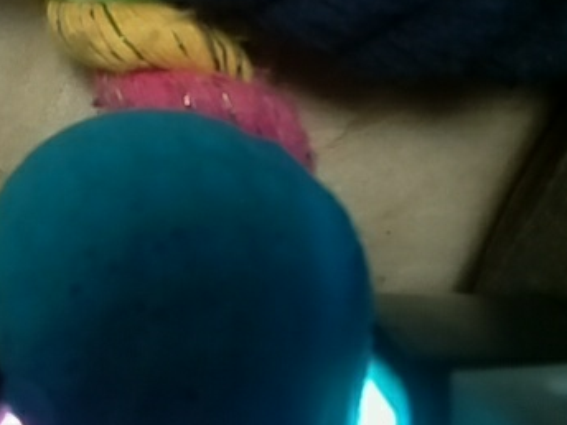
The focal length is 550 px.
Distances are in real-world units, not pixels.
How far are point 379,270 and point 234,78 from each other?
0.03 meters

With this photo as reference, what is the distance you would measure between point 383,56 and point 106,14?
0.03 meters

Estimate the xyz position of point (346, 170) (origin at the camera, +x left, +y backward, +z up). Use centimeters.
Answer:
(-0.8, -7.2, 0.5)

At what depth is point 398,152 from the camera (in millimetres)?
73

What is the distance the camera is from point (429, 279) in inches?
2.94

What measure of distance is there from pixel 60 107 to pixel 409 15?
0.04m

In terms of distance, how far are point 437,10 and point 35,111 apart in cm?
5.0

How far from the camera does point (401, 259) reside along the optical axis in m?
0.07

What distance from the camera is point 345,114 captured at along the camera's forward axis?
0.07m

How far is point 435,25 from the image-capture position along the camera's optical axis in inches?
2.04

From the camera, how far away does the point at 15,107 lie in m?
0.07

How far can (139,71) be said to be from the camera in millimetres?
57

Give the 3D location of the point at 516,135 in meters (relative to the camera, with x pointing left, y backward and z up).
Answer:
(-0.030, -0.076, 0.010)

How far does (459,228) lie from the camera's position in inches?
2.95

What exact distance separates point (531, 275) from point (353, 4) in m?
0.04

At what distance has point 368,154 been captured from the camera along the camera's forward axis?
72mm

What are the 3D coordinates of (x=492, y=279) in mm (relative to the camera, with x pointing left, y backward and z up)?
(-25, -70, -8)

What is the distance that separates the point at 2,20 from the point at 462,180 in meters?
0.07
